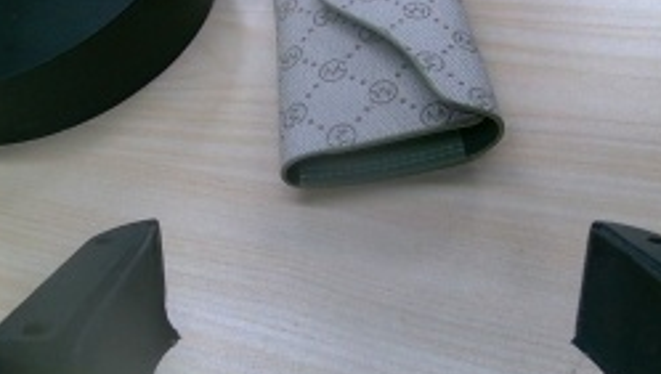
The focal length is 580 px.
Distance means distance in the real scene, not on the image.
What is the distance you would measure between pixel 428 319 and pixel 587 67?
101 millimetres

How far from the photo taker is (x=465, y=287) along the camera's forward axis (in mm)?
153

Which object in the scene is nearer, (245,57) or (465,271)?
(465,271)

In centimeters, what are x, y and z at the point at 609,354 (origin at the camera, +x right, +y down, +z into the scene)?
(4.5, 2.7, 9.2)

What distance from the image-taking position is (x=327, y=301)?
0.519 feet

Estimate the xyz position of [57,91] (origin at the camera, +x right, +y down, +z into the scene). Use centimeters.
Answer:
(-9.6, -3.3, 20.2)

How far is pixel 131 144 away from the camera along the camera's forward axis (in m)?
0.20

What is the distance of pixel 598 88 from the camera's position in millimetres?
184

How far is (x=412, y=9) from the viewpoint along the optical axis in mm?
180

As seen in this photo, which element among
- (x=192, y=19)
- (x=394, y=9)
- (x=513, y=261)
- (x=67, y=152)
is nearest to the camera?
(x=513, y=261)

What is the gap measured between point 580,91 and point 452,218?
0.202 ft

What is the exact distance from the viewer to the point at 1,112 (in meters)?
0.20

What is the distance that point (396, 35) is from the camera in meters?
0.17

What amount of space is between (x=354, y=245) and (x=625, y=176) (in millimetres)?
79

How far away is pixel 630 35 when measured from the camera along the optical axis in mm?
194

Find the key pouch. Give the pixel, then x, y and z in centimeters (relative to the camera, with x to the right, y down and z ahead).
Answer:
[383,49], at (1.6, -4.1, 17.7)

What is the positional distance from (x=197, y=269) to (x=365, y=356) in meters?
0.06

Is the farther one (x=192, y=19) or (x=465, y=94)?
(x=192, y=19)
